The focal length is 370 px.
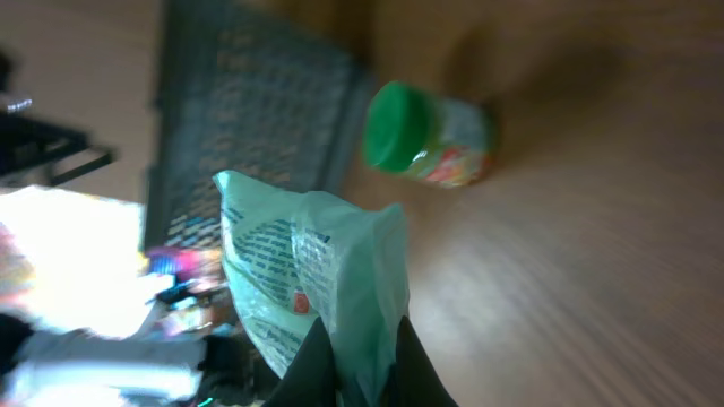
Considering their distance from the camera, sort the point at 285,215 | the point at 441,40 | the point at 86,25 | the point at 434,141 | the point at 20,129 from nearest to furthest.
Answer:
the point at 285,215 → the point at 434,141 → the point at 20,129 → the point at 441,40 → the point at 86,25

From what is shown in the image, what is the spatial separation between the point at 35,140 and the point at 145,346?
292 mm

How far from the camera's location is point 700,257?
6.12 inches

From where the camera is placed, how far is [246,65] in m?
0.480

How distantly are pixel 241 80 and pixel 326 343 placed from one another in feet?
1.565

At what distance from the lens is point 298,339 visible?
0.111m

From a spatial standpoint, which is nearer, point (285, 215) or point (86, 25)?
point (285, 215)

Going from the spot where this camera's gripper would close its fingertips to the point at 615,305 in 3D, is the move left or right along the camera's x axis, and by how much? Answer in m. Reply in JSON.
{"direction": "right", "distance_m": 0.129}

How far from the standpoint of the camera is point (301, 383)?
62 mm

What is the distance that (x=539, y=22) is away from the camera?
0.269 meters

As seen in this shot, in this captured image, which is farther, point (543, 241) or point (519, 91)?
point (519, 91)

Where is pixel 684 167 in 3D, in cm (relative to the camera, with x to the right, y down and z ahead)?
(15.0, -1.6, 16.7)

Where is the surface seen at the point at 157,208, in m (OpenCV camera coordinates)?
(-0.284, 0.009, 0.515)

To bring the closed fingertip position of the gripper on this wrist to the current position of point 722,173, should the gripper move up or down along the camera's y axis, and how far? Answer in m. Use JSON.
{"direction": "up", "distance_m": 0.047}

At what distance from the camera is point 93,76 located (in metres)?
0.815

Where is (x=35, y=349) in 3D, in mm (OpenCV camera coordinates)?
(-372, 170, 419)

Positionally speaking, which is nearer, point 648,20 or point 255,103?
point 648,20

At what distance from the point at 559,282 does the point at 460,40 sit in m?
0.252

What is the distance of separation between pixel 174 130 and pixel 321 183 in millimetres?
234

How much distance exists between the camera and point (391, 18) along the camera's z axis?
1.761ft

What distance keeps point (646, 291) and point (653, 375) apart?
0.037 m

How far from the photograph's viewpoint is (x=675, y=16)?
0.599ft

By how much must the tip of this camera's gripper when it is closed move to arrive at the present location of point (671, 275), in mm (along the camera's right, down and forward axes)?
(141, -2, 69)

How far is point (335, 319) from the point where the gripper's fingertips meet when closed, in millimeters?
15

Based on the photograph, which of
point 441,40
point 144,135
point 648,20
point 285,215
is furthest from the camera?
point 144,135

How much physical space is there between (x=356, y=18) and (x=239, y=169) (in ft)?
1.269

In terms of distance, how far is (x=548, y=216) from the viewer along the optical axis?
0.753 feet
